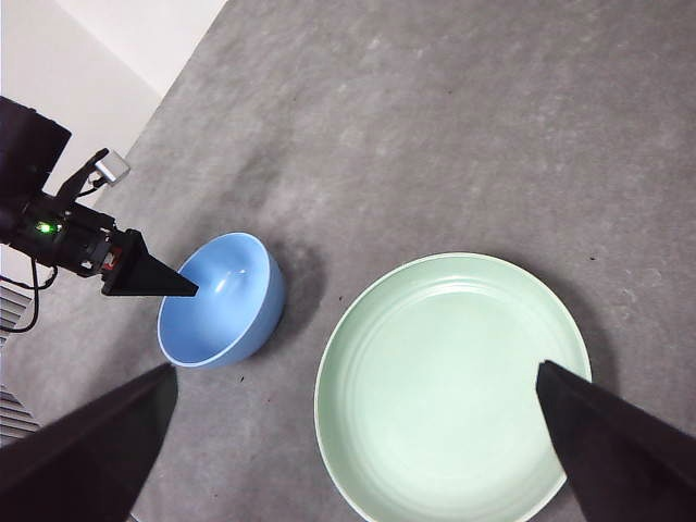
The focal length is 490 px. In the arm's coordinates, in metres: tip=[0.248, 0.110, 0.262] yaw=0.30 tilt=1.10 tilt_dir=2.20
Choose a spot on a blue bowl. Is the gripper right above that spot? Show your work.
Blue bowl: at (213, 328)
Where the gripper would land: (570, 517)
Gap right in the picture ≈ -0.294 m
Gap up in the picture ≈ 0.184 m
Picture right, in the arm's axes = (cos(yaw), sin(yaw)) = (cos(0.30), sin(0.30)) = (0.955, 0.296)
Picture up, in the arm's axes = (-sin(yaw), cos(yaw)) = (-0.296, 0.955)
Move = gap right · picture right + gap up · picture up = -0.294 · (0.955, 0.296) + 0.184 · (-0.296, 0.955) = (-0.335, 0.089) m
Target = tip + move = (0.248, 0.110) + (-0.335, 0.089) = (-0.087, 0.199) m
Distance to move = √((-0.335)² + 0.089²) = 0.347 m
Lined up (within 0.02 m)? 0.347 ≥ 0.02, so no
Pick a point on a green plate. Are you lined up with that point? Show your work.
Green plate: at (431, 429)
Where the gripper would land: (570, 517)
Gap right in the picture ≈ -0.079 m
Gap up in the picture ≈ 0.060 m
Picture right, in the arm's axes = (cos(yaw), sin(yaw)) = (cos(0.30), sin(0.30)) = (0.955, 0.296)
Picture up, in the arm's axes = (-sin(yaw), cos(yaw)) = (-0.296, 0.955)
Move = gap right · picture right + gap up · picture up = -0.079 · (0.955, 0.296) + 0.060 · (-0.296, 0.955) = (-0.093, 0.034) m
Target = tip + move = (0.248, 0.110) + (-0.093, 0.034) = (0.155, 0.144) m
Distance to move = √((-0.093)² + 0.034²) = 0.099 m
Lined up (within 0.02 m)? 0.099 ≥ 0.02, so no
